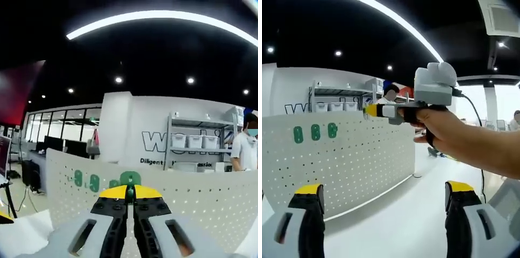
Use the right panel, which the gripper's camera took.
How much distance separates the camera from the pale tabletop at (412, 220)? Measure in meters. 0.288 m
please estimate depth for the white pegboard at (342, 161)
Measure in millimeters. 323 mm
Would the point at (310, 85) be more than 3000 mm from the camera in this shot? No
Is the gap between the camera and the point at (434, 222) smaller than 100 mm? No
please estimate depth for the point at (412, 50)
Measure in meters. 2.614 m
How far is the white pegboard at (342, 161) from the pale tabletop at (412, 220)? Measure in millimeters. 312 mm
